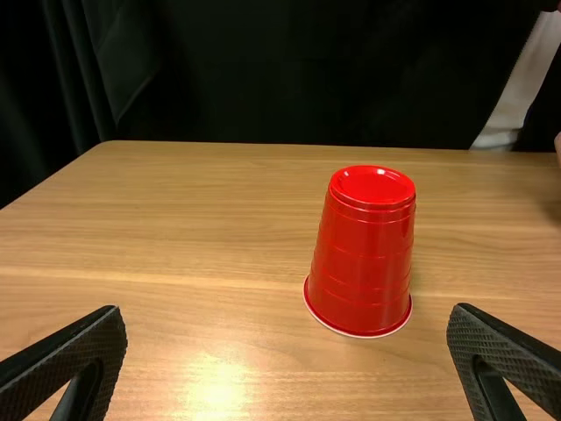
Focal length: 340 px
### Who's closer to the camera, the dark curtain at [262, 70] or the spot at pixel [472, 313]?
The spot at pixel [472, 313]

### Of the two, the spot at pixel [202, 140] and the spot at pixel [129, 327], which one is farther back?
The spot at pixel [202, 140]

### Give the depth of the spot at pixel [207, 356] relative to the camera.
Roughly 25.7 centimeters

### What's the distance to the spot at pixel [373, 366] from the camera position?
Roughly 24.9 centimeters

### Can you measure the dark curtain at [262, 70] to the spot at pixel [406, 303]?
Roughly 47.1 centimeters

